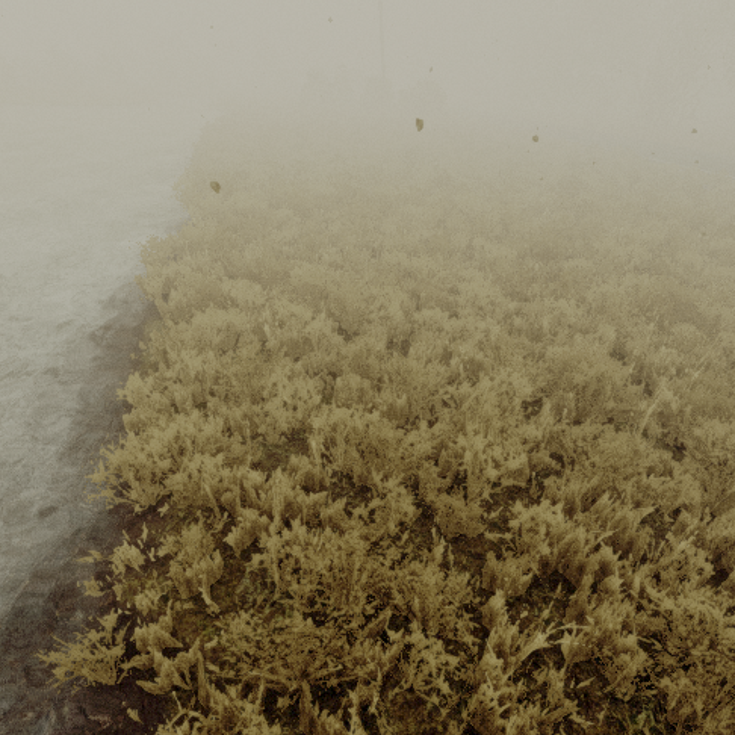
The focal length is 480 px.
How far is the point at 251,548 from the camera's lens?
11.6ft

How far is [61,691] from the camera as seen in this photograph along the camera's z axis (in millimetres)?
2683

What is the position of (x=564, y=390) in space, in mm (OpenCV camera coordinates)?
(2064, 245, 5139)

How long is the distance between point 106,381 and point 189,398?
4.09ft

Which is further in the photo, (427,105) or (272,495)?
(427,105)

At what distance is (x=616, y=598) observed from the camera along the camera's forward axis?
10.5 feet

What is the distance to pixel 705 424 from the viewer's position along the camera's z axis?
15.2 feet

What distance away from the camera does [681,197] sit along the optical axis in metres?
14.6

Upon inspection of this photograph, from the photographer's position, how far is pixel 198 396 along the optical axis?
16.2 ft

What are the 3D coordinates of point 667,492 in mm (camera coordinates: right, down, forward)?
(2470, 1028, 4058)

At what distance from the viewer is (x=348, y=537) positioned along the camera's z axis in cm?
290

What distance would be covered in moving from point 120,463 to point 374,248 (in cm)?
686

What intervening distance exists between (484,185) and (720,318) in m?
8.74

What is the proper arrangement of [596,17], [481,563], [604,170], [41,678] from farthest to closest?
[596,17], [604,170], [481,563], [41,678]

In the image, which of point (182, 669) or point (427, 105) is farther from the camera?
point (427, 105)

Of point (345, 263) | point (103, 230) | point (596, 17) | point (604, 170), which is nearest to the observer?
point (345, 263)

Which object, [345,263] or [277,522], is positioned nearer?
[277,522]

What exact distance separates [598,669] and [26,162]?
1963cm

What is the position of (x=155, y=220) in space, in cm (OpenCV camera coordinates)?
(-482, -334, 1084)
